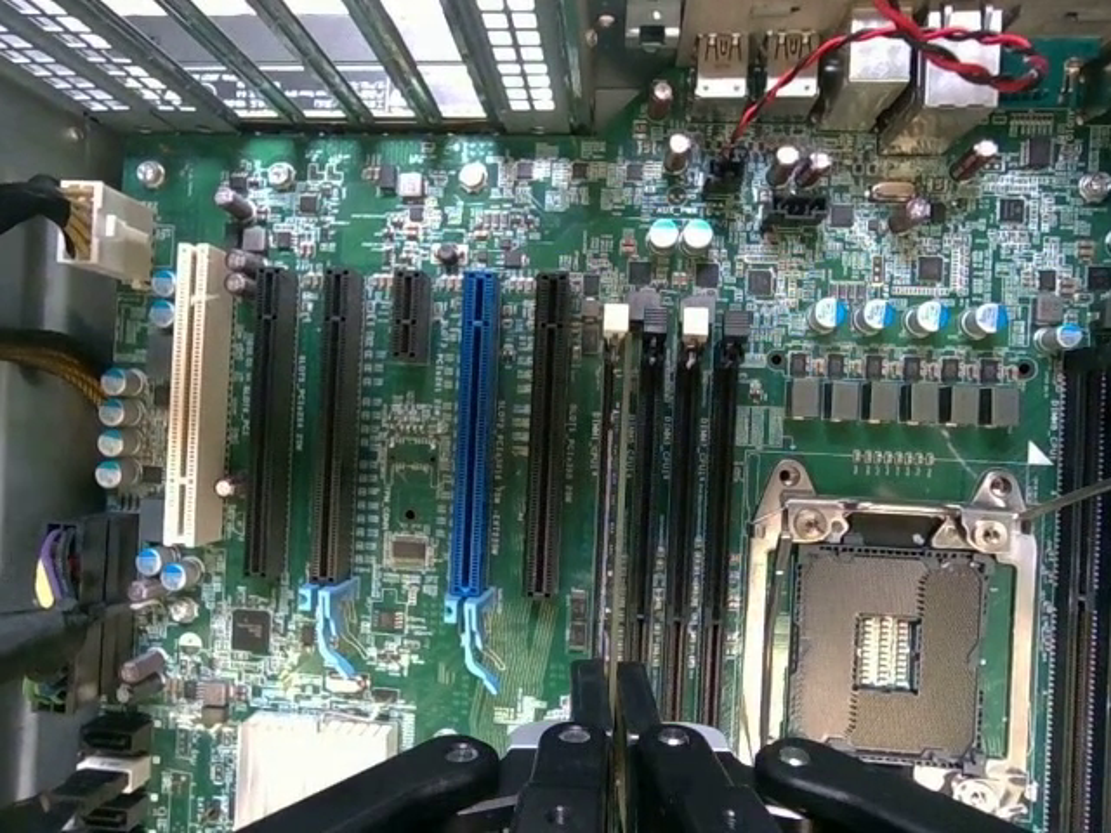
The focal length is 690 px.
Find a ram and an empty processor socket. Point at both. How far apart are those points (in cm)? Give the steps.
Ram: at (608, 521), depth ~ 19.4 cm
Empty processor socket: at (887, 644), depth ~ 18.7 cm
Difference in the image plane ~ 8.4 cm
Depth difference = 19.4 - 18.7 = 0.7 cm
Distance = sqrt(difference in the image plane**2 + depth difference**2) = sqrt(8.4**2 + 0.7**2) = 8.4 cm
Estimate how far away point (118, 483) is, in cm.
19.9
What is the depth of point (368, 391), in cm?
20.2
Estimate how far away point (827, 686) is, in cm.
18.8
